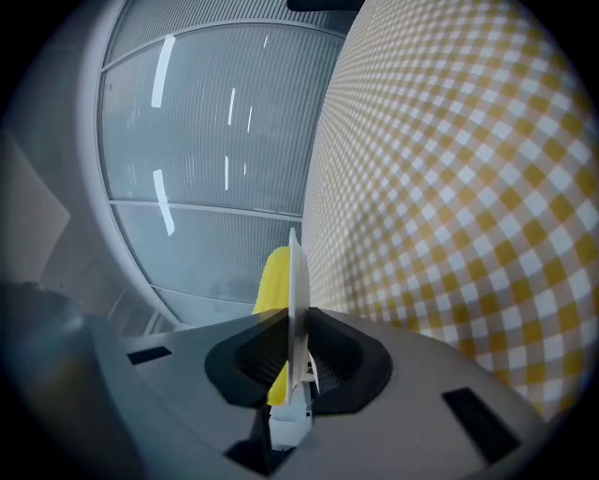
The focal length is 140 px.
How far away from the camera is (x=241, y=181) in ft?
2.381

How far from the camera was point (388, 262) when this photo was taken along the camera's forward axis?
0.123 metres

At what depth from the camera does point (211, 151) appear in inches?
24.00

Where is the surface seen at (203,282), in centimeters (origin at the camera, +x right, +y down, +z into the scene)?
(-93.6, 42.3, 117.0)

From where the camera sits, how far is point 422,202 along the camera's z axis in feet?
0.296

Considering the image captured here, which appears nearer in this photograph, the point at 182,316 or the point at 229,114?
the point at 229,114

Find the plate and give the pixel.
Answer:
[295,281]

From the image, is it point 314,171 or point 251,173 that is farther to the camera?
point 251,173

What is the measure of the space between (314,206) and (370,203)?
11.15 inches

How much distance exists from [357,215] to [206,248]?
111.7cm

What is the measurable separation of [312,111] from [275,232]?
0.733 m

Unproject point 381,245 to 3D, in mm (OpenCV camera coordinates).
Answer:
(84, 7, 136)

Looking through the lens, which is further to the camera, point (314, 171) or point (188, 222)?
point (188, 222)

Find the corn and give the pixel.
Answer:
(271, 285)

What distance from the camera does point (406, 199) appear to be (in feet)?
0.351

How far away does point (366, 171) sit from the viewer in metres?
0.173

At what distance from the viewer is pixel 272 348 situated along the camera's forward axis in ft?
0.242

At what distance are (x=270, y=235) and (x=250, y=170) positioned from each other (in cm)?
43.3

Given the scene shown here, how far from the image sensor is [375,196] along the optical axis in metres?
0.152
